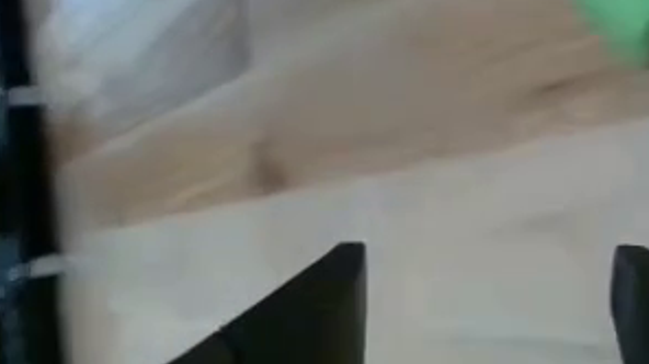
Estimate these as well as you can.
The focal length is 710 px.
Input: Determine whether the surface at (101,308) is positioned at a distance of less than 26cm from the camera.
Output: no
Input: distance the surface at (251,150) and the surface at (115,292)
(in cm)
Output: 18.6cm
Input: Which object lies further away from the lens, the surface at (115,292) or the surface at (459,112)?
Output: the surface at (115,292)
